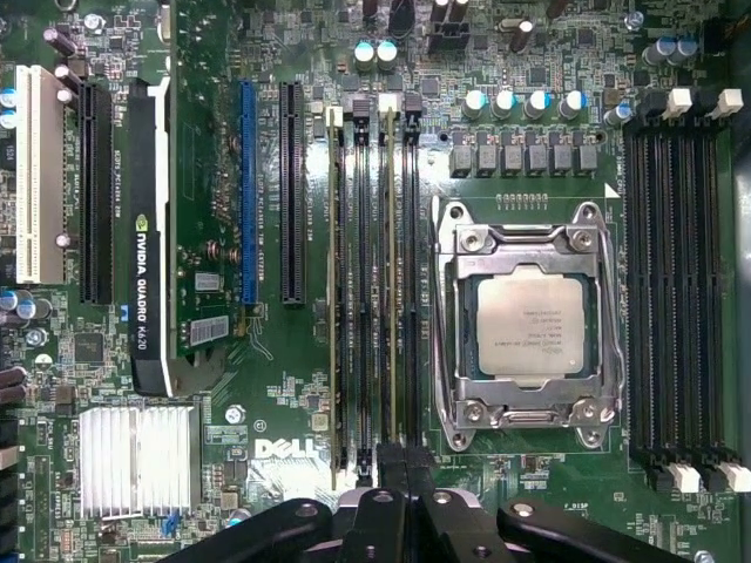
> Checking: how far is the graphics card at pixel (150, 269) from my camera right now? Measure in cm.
12.4 cm
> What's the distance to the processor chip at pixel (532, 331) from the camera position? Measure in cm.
18.7 cm
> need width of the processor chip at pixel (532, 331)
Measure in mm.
44 mm
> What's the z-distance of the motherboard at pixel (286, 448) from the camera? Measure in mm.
193 mm
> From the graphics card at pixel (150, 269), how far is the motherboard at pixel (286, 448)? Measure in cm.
10.2 cm
